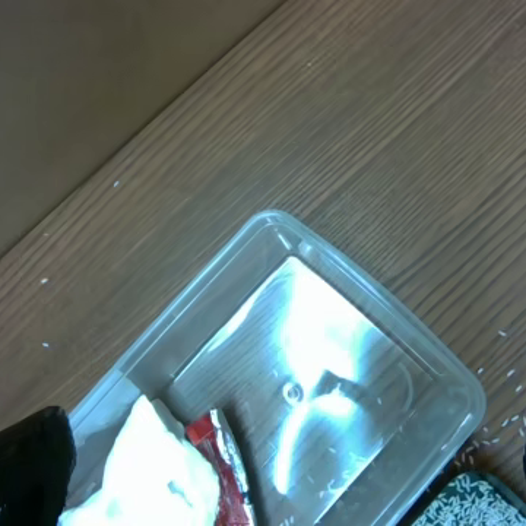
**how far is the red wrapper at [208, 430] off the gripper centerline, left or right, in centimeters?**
left 6.9 centimeters

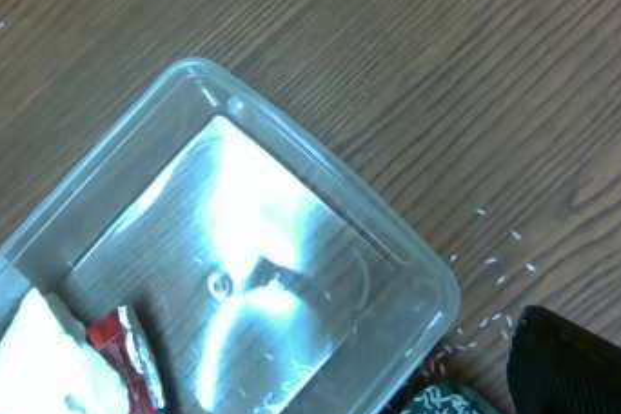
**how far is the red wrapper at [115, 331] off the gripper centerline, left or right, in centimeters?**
left 6.9 centimeters

